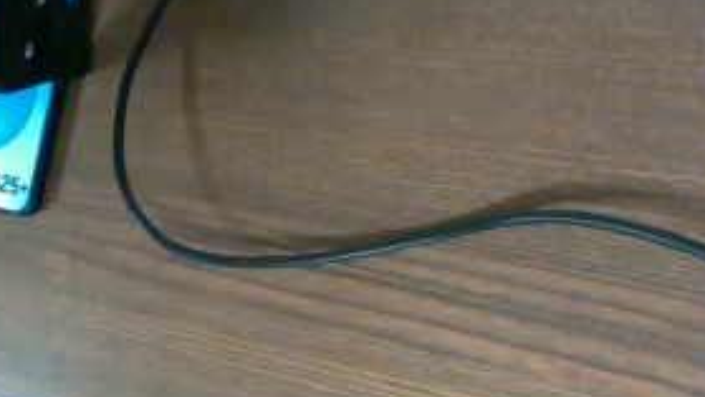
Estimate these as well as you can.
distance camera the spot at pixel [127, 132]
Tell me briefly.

Depth: 35.9 cm.

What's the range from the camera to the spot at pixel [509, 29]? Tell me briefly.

About 31.4 cm.

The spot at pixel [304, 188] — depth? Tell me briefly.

Around 32.8 cm.

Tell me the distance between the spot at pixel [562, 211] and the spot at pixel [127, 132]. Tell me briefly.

Approximately 18.4 cm.

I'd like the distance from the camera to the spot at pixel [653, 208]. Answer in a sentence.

The spot at pixel [653, 208] sits about 29.0 cm away.

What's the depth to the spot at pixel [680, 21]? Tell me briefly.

About 29.7 cm.

